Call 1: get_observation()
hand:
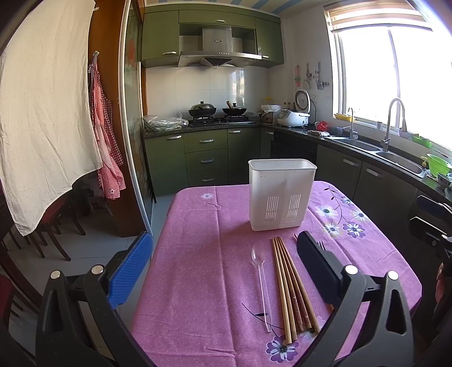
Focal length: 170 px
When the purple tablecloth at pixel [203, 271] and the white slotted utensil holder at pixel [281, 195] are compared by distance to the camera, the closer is the purple tablecloth.
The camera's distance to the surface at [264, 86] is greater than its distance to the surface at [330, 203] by 174.4 centimeters.
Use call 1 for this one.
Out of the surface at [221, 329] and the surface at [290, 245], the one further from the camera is the surface at [290, 245].
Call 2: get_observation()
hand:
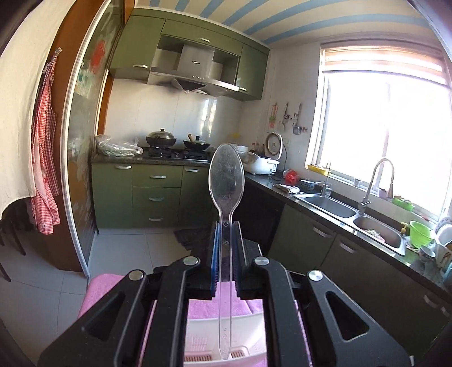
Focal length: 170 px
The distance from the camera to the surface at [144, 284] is 6.2 centimeters.
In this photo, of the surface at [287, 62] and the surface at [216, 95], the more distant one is the surface at [216, 95].
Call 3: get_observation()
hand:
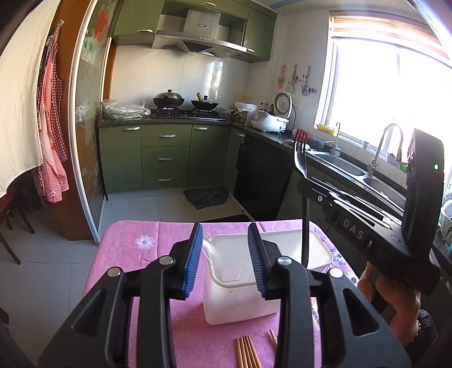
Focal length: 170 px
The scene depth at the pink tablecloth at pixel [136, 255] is 30.3 centimeters.
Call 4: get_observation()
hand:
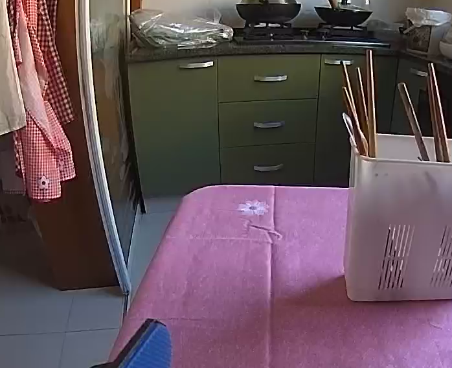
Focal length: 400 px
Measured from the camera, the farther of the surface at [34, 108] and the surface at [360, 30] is the surface at [360, 30].
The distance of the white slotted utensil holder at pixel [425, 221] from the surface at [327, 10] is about 182.6 centimeters.
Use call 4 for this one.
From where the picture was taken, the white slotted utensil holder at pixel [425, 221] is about 31.4 centimeters away.
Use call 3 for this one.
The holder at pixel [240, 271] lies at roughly 14.7 centimeters from the camera.
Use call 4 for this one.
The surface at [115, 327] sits 133.2 centimeters from the camera.
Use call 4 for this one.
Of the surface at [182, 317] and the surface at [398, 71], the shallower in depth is the surface at [182, 317].
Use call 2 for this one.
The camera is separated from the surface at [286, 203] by 103.5 centimeters.
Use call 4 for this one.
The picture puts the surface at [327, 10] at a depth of 185.9 centimeters.
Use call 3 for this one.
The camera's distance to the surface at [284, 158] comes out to 111.1 centimeters.
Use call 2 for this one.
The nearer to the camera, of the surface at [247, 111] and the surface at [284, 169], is the surface at [284, 169].
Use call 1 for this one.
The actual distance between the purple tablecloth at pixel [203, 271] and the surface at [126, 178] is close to 107.4 centimeters.
